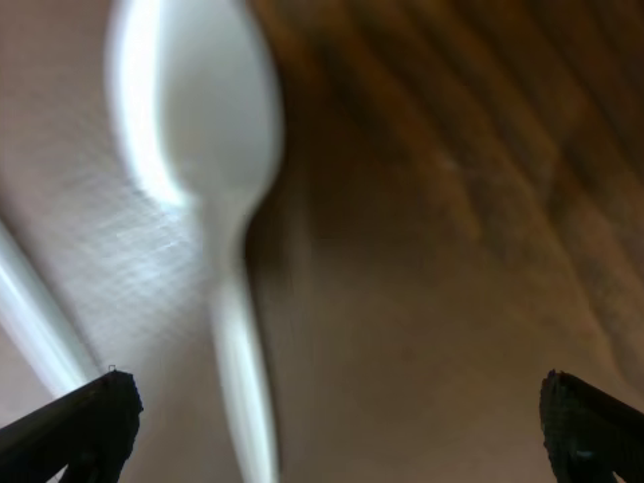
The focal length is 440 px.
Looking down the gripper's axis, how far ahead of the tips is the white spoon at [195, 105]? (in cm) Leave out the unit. 4.0
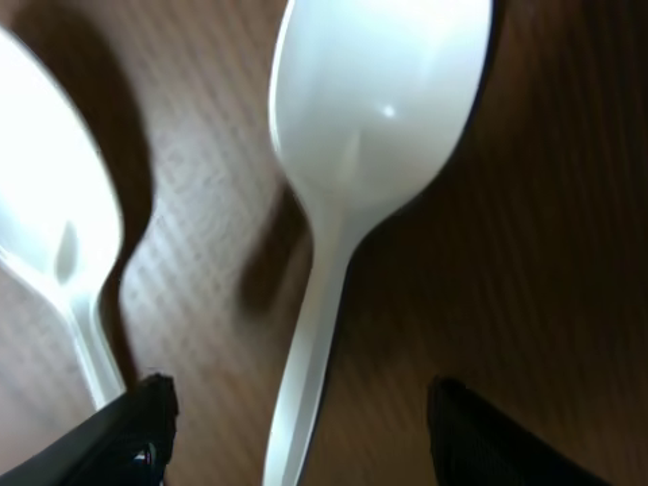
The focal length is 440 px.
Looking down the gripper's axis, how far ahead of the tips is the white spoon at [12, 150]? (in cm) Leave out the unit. 2.4
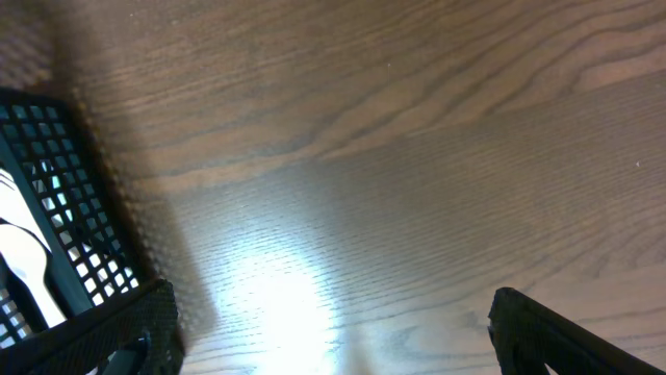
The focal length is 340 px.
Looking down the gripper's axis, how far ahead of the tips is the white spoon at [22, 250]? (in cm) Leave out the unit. 16.4
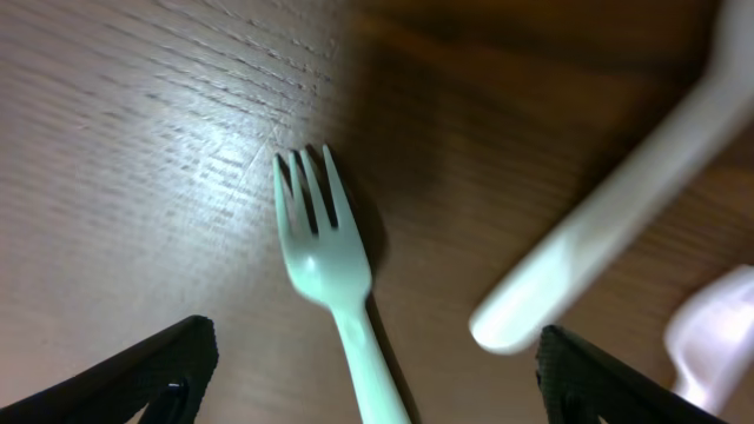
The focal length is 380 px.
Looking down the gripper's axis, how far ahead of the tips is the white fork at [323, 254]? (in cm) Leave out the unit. 2.6
